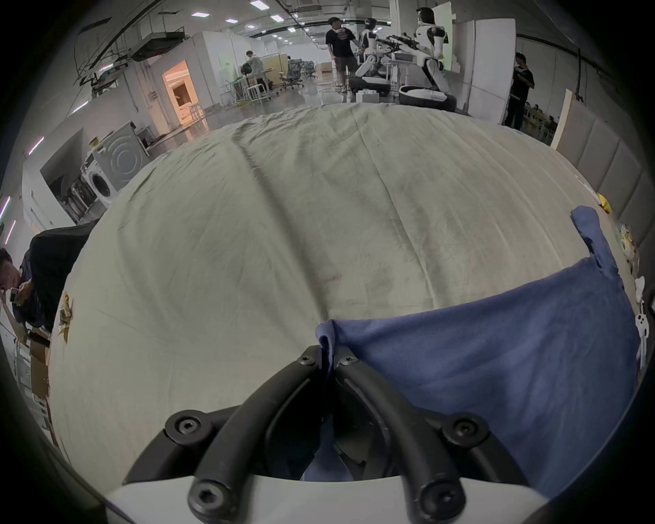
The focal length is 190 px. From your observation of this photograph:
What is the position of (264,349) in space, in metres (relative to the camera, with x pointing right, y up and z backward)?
(-0.042, -0.057, -0.116)

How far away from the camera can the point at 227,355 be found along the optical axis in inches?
4.51

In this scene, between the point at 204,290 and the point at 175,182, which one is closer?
the point at 204,290

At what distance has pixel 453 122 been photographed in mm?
353

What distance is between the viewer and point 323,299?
0.434ft

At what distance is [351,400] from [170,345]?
151 millimetres

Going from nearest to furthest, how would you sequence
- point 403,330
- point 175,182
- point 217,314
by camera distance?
1. point 403,330
2. point 217,314
3. point 175,182

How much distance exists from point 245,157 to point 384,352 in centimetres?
34.0

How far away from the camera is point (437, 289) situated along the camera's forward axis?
0.418 ft

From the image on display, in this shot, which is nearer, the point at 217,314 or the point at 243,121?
the point at 217,314

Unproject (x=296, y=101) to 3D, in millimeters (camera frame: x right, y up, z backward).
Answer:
(-572, 3009, -2782)

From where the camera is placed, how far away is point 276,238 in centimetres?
16.6

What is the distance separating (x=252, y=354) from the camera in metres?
0.12

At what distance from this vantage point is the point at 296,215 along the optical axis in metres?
0.18

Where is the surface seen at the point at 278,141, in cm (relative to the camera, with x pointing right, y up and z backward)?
(-8.9, 22.1, -30.2)

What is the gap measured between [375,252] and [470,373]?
116 mm

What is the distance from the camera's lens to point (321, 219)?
17.4 cm

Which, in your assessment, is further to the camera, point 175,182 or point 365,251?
point 175,182

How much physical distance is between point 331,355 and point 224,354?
0.257ft

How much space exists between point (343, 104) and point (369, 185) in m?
0.45

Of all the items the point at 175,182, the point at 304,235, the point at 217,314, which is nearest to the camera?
the point at 217,314

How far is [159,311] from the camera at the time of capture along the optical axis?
0.14 metres

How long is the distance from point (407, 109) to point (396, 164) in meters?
0.38
